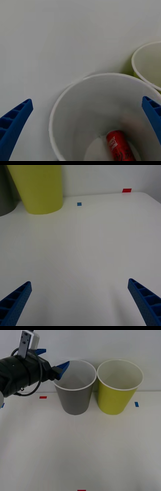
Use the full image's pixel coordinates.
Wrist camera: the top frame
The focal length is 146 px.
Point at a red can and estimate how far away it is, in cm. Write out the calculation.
Position in the image: (121, 153)
Edges: (112, 158), (131, 150)
Span in the image = sqrt((131 - 112)**2 + (158 - 150)**2) = 21 px
Actual span ~ 4.9 cm
Distance = focal length * actual span / span in the image = 146 * 4.9 / 21 = 34.1 cm
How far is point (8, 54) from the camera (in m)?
0.221
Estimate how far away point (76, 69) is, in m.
0.309
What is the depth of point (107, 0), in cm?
28.7
